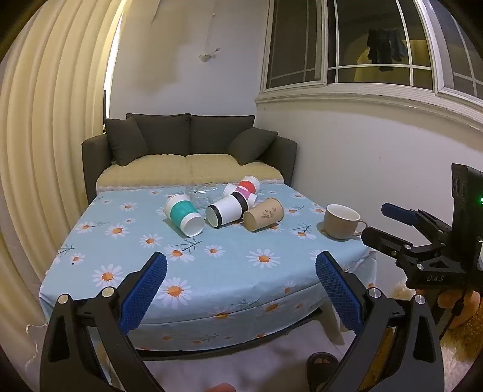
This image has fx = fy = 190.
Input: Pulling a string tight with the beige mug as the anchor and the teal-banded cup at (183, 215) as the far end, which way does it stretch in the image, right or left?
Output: Left.
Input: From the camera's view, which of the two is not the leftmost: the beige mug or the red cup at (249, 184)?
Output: The beige mug.
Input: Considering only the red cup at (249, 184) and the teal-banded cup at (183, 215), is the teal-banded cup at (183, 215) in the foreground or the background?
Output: The foreground.
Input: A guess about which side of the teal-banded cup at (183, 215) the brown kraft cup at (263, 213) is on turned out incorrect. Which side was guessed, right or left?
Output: Left.
